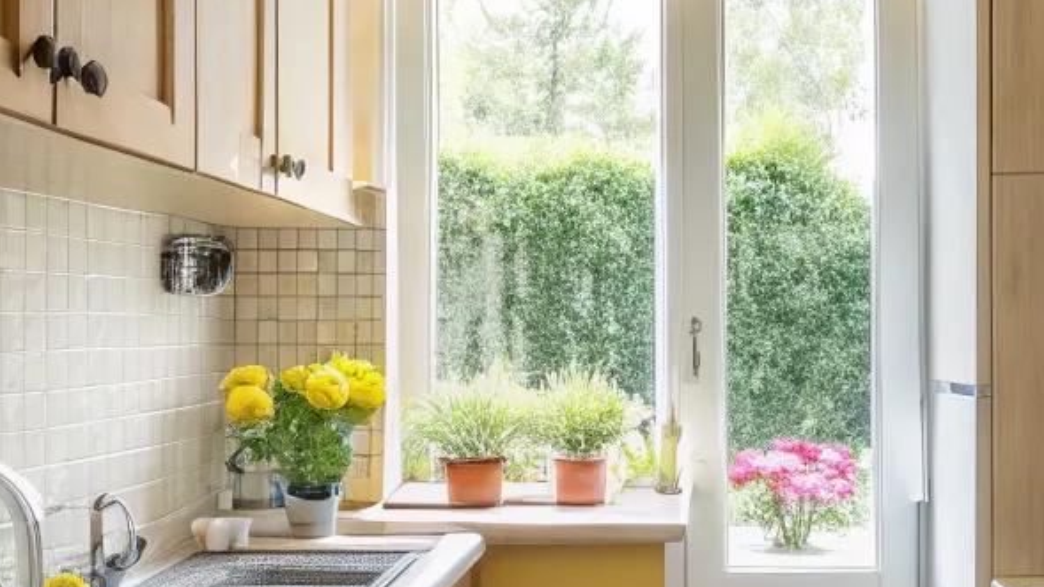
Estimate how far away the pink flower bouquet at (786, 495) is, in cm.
330.1
